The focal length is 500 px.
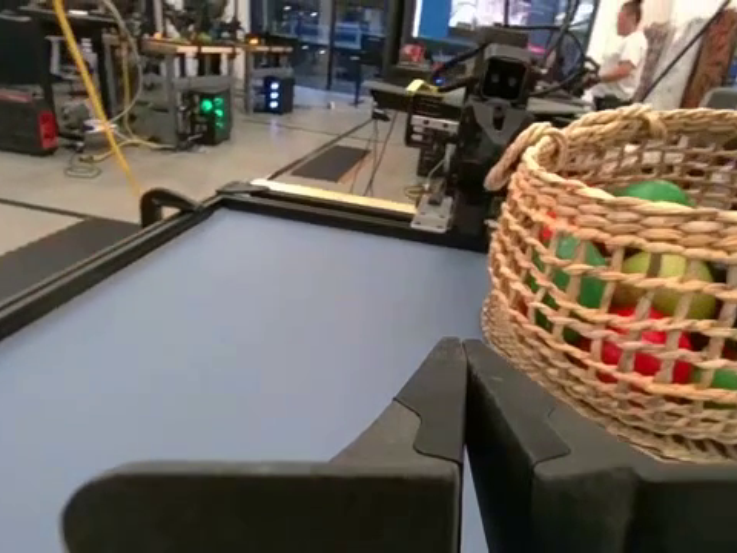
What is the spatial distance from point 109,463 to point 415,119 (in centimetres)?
40.6

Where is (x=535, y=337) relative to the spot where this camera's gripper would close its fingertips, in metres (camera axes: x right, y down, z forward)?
(0.109, 0.027, 0.267)

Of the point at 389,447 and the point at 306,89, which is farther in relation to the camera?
the point at 306,89

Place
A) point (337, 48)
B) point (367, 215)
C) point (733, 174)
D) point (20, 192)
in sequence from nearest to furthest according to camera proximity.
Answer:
point (733, 174), point (367, 215), point (20, 192), point (337, 48)

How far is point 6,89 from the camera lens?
153.80 inches

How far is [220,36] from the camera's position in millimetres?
5219

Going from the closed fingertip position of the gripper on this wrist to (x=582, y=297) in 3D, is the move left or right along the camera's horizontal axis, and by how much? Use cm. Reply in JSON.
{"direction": "right", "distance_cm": 12.9}

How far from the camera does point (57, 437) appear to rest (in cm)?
33.4

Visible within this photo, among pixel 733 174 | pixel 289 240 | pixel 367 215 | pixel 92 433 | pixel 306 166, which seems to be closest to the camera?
pixel 92 433

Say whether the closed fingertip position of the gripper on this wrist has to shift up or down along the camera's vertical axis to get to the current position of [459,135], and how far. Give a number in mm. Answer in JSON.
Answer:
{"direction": "up", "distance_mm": 166}

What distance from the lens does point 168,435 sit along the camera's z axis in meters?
0.343

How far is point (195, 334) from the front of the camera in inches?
17.99

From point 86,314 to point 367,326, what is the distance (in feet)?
0.840

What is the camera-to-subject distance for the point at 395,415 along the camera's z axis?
0.071m

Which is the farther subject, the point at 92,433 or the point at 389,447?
the point at 92,433

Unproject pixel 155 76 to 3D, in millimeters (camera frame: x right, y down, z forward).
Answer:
(-1876, -1779, 4588)

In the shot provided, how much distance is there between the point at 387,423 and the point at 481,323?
1.476 ft

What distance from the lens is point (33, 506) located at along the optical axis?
28.7cm

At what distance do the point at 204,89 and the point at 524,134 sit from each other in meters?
4.874

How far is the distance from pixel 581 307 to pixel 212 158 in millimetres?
4355

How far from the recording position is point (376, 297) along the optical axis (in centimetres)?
55.1

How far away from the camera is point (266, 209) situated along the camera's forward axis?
749mm

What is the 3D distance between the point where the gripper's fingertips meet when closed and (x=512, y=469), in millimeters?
43

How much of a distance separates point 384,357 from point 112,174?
3.812 meters

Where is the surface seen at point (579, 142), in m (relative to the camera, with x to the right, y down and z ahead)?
(0.204, -0.130, 0.463)

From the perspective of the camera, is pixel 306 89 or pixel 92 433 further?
pixel 306 89

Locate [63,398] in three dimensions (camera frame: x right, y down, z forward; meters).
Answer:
(-0.214, 0.087, 0.368)
